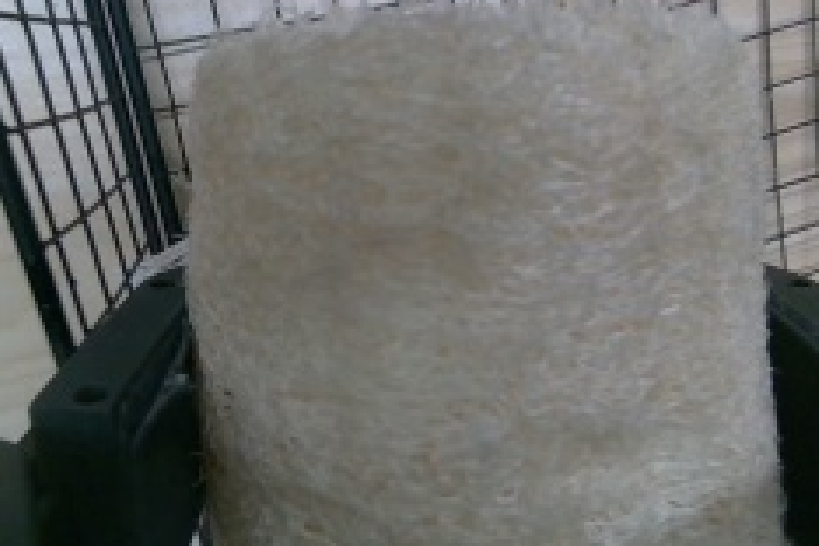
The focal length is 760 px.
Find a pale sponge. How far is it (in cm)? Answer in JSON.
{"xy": [474, 257], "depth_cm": 6.5}
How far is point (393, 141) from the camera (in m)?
0.064
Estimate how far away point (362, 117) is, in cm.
6.4
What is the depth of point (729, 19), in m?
0.182
